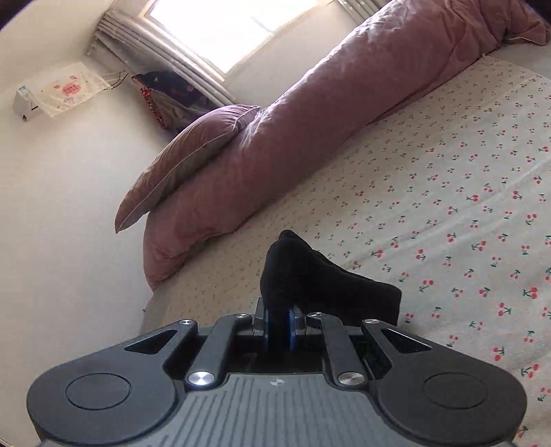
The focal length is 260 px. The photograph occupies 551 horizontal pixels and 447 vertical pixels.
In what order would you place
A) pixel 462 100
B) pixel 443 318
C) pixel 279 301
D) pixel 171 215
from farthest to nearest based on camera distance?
pixel 171 215 > pixel 462 100 > pixel 443 318 > pixel 279 301

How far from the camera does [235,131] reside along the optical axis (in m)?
0.68

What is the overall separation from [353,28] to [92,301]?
9.202ft

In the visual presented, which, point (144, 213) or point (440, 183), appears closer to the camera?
point (440, 183)

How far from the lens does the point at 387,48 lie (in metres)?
0.42

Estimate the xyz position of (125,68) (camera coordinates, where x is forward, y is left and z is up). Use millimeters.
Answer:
(1842, 1596, 1804)

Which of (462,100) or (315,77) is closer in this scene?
(462,100)

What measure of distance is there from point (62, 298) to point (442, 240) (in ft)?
5.33

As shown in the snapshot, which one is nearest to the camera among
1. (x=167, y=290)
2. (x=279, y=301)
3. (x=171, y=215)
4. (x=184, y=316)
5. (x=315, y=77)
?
(x=279, y=301)

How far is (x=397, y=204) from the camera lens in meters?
0.35

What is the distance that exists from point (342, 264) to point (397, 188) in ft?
0.50

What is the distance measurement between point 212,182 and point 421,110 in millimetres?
556

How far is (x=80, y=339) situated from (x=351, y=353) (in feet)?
5.08

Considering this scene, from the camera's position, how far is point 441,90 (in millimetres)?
423

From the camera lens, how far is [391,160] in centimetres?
42.2

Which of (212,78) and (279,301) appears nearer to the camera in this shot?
(279,301)

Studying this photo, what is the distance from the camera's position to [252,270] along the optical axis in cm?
54.6

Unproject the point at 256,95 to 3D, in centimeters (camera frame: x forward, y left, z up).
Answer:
(212.3, 21.3, 138.5)

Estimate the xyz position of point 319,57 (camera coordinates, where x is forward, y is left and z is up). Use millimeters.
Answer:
(1800, -358, 1625)

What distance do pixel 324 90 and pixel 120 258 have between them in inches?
60.66

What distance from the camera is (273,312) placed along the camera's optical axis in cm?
11.9

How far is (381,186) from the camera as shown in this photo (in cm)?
40.3

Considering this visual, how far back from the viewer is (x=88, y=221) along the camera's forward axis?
1324mm
